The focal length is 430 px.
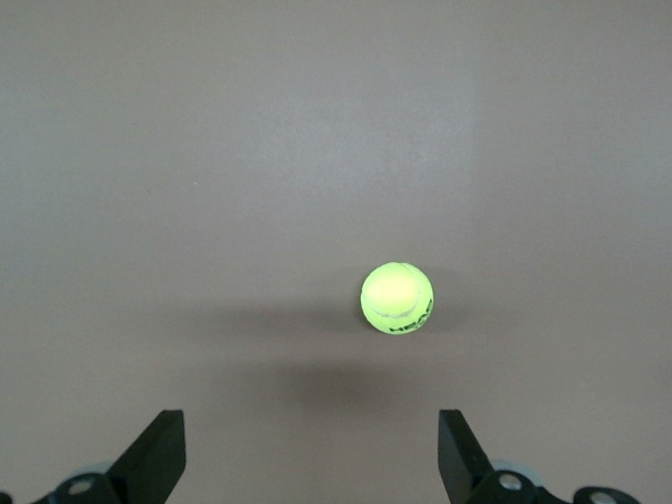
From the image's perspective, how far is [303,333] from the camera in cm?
43.2

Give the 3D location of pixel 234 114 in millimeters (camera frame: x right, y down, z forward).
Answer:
(-98, -133, 418)

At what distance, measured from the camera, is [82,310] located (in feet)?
1.411

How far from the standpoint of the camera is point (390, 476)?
0.441 m

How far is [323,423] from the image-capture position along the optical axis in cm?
43.8

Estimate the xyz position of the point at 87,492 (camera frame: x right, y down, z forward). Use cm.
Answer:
(-5.9, 5.7, 10.2)

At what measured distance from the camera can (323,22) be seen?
0.411m

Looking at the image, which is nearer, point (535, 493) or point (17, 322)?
point (535, 493)

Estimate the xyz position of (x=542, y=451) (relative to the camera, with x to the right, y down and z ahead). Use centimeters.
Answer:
(21.4, 20.7, 43.9)

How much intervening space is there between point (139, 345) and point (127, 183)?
0.162 metres

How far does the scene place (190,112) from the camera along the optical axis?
41.7 cm

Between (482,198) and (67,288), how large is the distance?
1.386 feet

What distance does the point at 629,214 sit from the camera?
42.3 cm

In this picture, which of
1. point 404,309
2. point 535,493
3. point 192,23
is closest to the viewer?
point 535,493

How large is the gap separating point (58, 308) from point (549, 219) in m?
0.498

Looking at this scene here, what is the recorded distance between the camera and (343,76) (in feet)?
1.361

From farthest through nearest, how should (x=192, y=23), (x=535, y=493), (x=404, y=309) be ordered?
(x=192, y=23) > (x=404, y=309) > (x=535, y=493)

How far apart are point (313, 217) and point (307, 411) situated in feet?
0.648

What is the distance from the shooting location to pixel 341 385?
1.430 feet

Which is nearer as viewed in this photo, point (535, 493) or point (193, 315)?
point (535, 493)

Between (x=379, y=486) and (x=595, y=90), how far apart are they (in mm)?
454

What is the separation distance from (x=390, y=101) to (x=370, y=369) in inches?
10.45

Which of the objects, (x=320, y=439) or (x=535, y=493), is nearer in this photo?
(x=535, y=493)
